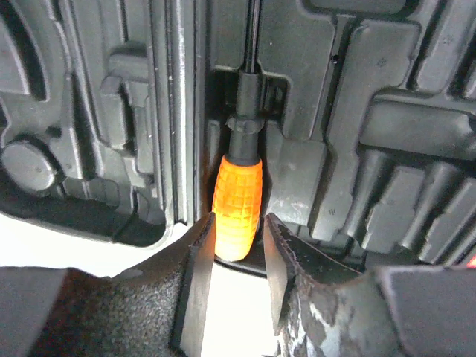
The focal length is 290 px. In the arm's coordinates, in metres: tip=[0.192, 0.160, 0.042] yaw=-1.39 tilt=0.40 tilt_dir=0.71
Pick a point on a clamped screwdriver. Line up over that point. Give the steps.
Clamped screwdriver: at (239, 187)
Spot straight below the gripper: (240, 215)
Gap right in the image: about -0.001 m
Gap up in the image: about 0.016 m
Image right, in the arm's axes = (cos(yaw), sin(yaw)) = (cos(-1.39), sin(-1.39)) = (0.180, -0.984)
Image up, in the arm's axes = (-sin(yaw), cos(yaw)) = (0.984, 0.180)
Move = gap right * image right + gap up * image up = -0.001 * (0.180, -0.984) + 0.016 * (0.984, 0.180) = (0.016, 0.004) m
New position = tip + move = (0.192, 0.160) + (0.016, 0.004) = (0.208, 0.164) m
Distance to move = sqrt(0.016^2 + 0.004^2) = 0.016 m
Already lined up (within 0.02 m)? 0.016 < 0.02, so yes
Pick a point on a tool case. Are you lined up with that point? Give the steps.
Tool case: at (117, 88)
Spot straight below the gripper: (240, 215)
Gap right in the image: about -0.062 m
Gap up in the image: about 0.060 m
Image right, in the arm's axes = (cos(yaw), sin(yaw)) = (cos(-1.39), sin(-1.39)) = (0.180, -0.984)
Image up, in the arm's axes = (-sin(yaw), cos(yaw)) = (0.984, 0.180)
Move = gap right * image right + gap up * image up = -0.062 * (0.180, -0.984) + 0.060 * (0.984, 0.180) = (0.048, 0.072) m
New position = tip + move = (0.192, 0.160) + (0.048, 0.072) = (0.240, 0.232) m
Distance to move = sqrt(0.048^2 + 0.072^2) = 0.087 m
Lined up (within 0.02 m)? 0.087 >= 0.02, so no
